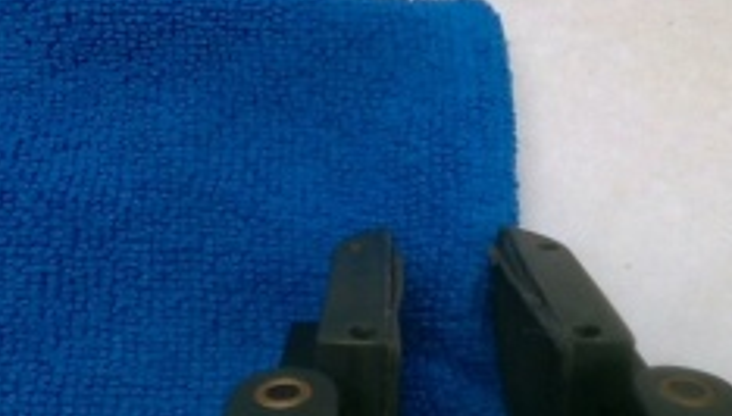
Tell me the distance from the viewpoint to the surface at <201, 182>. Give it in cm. 10.3 cm
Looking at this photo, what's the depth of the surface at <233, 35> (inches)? 4.4 in
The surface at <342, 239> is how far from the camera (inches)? 4.0 in
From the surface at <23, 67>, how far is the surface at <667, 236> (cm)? 11.4 cm
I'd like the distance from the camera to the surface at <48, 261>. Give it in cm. 9.8 cm
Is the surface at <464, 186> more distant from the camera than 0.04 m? yes
